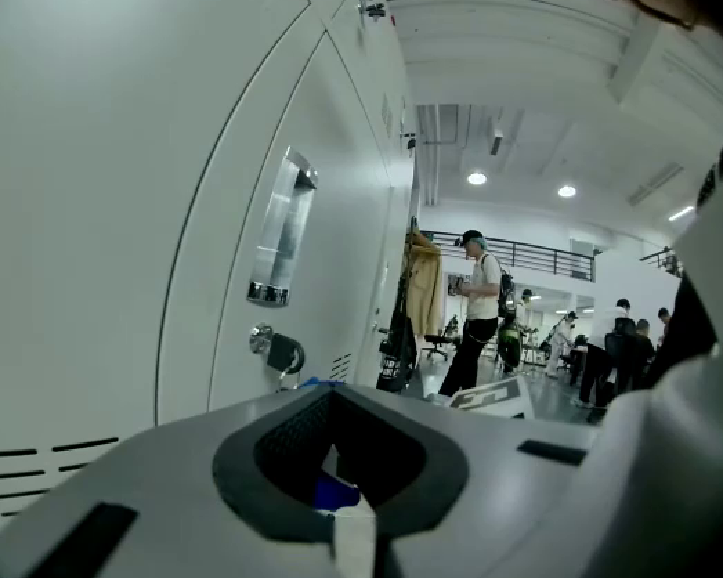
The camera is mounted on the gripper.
> distance from camera to the spot at pixel (425, 278) in meters? Round it.
1.60 meters
> For this image, is the camera closer to the spot at pixel (331, 103) or not, when compared with the spot at pixel (372, 415)?
Nope
> From the camera, how far is the spot at pixel (285, 328) in meters? Round it.
0.15 meters
> I'd like the distance from the camera to the spot at pixel (282, 241). I need it in meters. Round it.
0.13 meters
> From where this photo was taken, how far away is the spot at pixel (278, 282) in meters? Round it.
0.13 meters
> Depth to the spot at pixel (145, 221), please. I need it in meters. Round it.
0.05 meters
